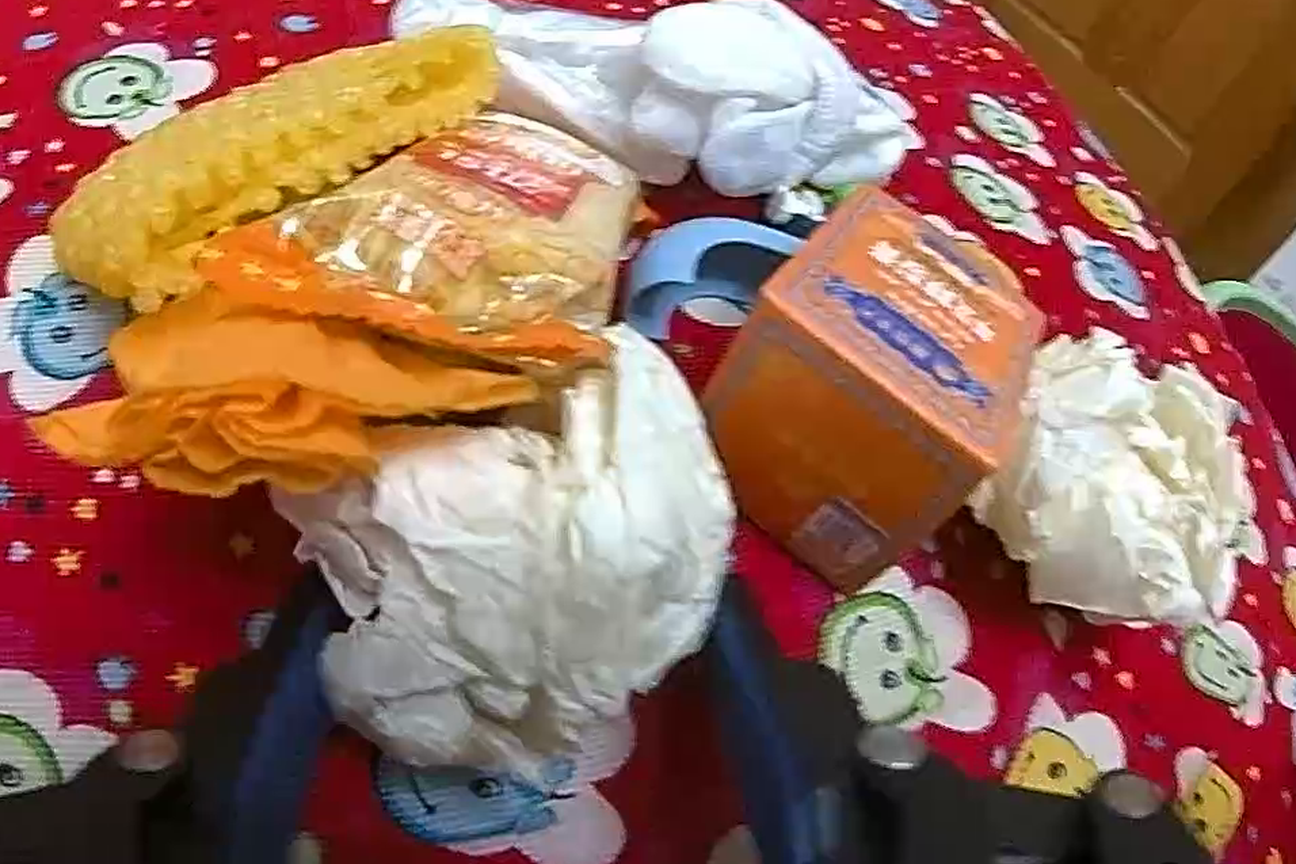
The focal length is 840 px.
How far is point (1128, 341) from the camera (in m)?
0.207
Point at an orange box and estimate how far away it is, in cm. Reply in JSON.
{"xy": [862, 399], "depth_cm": 11.3}
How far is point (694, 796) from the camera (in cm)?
11.2
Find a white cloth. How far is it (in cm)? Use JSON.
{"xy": [515, 577], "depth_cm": 8.9}
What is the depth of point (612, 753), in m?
0.116
